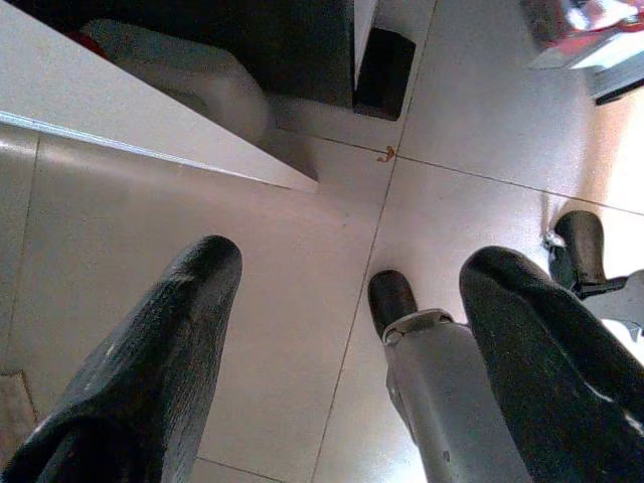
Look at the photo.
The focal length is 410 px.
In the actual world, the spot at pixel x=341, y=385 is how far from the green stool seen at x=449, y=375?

not in the image

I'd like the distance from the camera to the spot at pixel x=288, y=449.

67.8 centimetres

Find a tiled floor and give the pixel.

x=302, y=252

